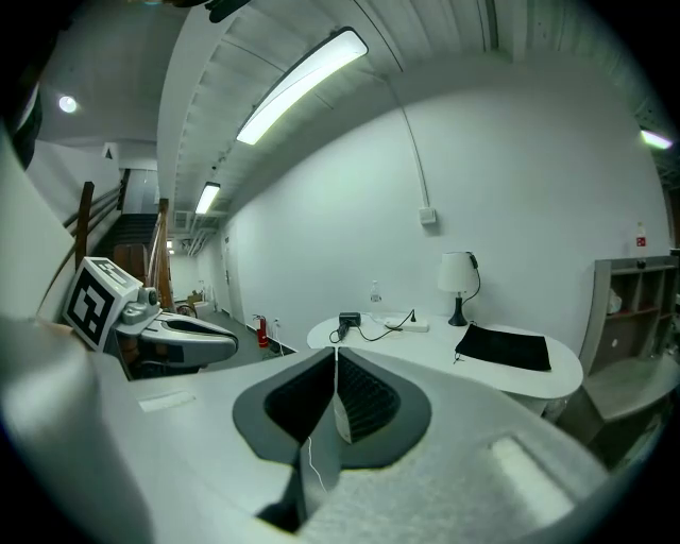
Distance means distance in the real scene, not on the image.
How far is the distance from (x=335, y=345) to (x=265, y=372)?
670 mm

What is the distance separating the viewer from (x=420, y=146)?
772mm

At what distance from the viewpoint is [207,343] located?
0.128 metres

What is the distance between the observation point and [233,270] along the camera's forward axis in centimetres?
280.2

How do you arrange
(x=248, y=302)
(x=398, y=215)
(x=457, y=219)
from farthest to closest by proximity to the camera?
1. (x=248, y=302)
2. (x=398, y=215)
3. (x=457, y=219)

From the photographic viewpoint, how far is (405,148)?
0.829 metres

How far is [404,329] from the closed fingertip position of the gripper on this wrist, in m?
0.736

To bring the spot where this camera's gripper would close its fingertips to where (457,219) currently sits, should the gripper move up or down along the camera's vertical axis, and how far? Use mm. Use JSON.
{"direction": "up", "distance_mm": 323}

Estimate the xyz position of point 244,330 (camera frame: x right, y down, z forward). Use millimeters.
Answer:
(-1722, 1122, 2607)

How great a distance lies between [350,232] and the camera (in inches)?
45.09

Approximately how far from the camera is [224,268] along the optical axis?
10.523 feet

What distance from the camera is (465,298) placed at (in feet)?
2.257

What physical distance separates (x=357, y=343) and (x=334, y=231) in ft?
2.789

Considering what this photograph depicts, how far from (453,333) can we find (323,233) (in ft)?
3.639

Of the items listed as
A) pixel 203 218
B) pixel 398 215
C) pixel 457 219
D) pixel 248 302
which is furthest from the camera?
pixel 203 218

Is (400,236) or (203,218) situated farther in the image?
(203,218)

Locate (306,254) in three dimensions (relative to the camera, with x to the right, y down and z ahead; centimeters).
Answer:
(-29.5, -14.1, 144.7)

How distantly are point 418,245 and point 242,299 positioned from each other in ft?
9.438

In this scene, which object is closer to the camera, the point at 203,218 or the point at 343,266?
the point at 343,266

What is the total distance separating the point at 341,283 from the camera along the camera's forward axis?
4.050ft

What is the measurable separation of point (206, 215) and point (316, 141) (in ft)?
8.948

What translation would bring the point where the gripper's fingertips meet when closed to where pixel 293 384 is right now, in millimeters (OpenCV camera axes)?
(-13, -1, -44)

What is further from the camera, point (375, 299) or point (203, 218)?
point (203, 218)

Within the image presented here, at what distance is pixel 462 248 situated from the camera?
0.725m

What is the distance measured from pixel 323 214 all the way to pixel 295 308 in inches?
39.00

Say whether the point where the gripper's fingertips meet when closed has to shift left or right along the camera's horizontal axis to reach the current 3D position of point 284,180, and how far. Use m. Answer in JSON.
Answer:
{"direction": "left", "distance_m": 0.588}

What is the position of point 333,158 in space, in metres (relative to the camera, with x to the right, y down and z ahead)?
(-0.047, -0.911, 1.166)
